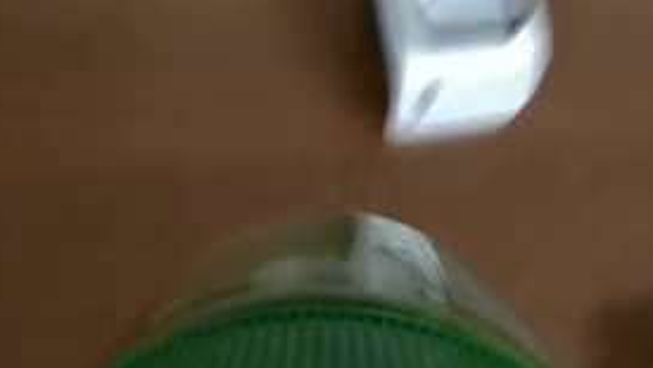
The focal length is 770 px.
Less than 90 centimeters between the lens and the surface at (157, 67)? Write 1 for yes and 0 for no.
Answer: 1
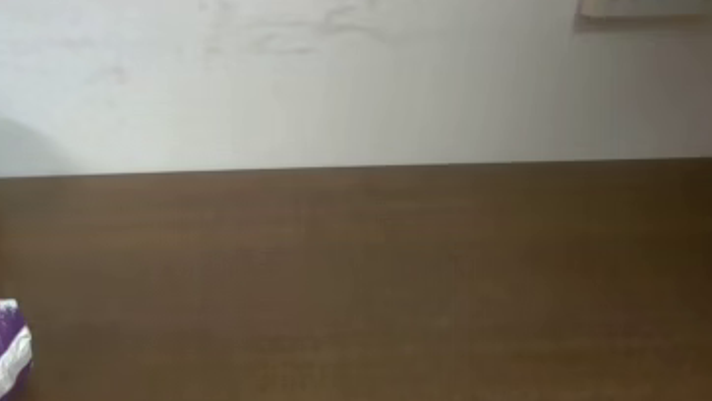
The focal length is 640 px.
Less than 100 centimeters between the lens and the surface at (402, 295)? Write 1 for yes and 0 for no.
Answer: 1
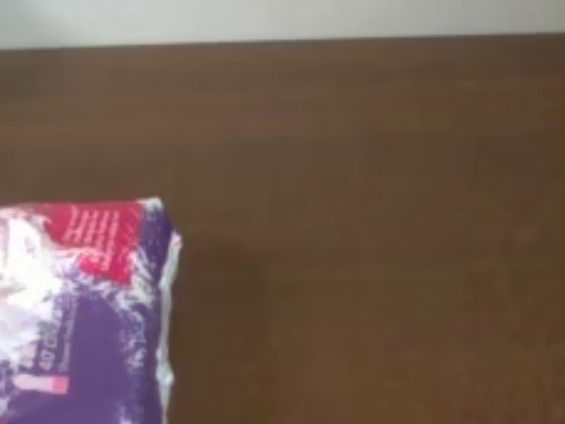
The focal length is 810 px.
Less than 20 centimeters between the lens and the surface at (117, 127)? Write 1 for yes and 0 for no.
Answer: 0
